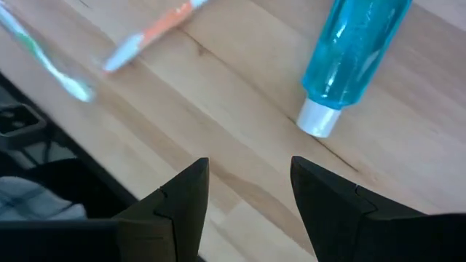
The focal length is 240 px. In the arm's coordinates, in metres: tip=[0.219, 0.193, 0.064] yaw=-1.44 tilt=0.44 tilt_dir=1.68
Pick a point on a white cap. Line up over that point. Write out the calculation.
White cap: pixel (318, 118)
Going straight down, the gripper lands at: (289, 123)
Offset right in the image ≈ 0.021 m
Offset up in the image ≈ 0.011 m
Image right, in the arm's axes = (cos(yaw), sin(yaw)) = (cos(-1.44), sin(-1.44)) = (0.130, -0.991)
Image up, in the arm's axes = (-sin(yaw), cos(yaw)) = (0.991, 0.130)
Move = offset right * image right + offset up * image up = 0.021 * (0.130, -0.991) + 0.011 * (0.991, 0.130) = (0.014, -0.019) m
New position = tip + move = (0.219, 0.193) + (0.014, -0.019) = (0.233, 0.174) m
Length of the move = sqrt(0.014^2 + (-0.019)^2) = 0.024 m
Lined up before moving (within 0.02 m)? 0.024 >= 0.02, so no
